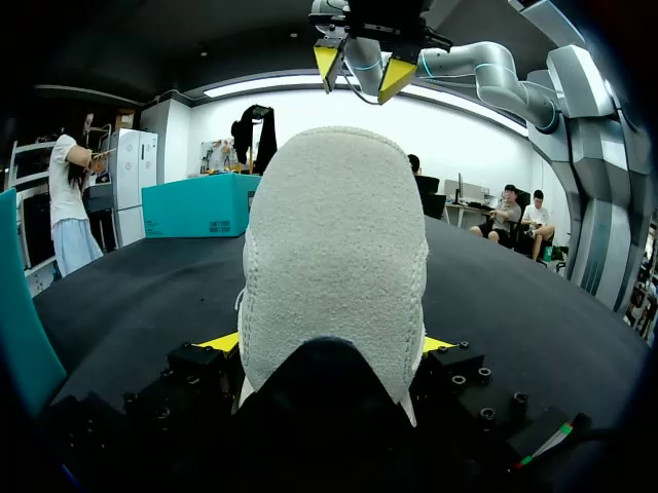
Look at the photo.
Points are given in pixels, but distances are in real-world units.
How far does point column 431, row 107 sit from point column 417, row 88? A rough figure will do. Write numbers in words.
two feet

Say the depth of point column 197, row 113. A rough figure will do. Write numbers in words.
nine feet

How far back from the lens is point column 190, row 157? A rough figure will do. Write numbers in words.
ten feet

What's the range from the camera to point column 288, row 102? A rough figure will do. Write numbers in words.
nine feet

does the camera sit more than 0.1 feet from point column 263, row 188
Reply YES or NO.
YES

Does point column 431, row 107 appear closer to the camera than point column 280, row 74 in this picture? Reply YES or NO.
NO

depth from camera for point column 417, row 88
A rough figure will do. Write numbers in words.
eight feet

